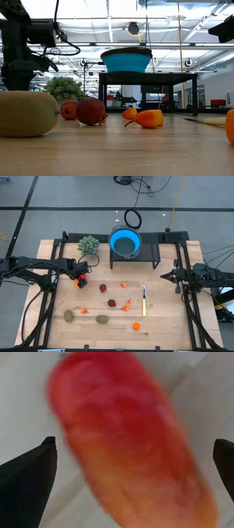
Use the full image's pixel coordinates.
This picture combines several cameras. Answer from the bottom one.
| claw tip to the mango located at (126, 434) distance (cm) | 1.2 |
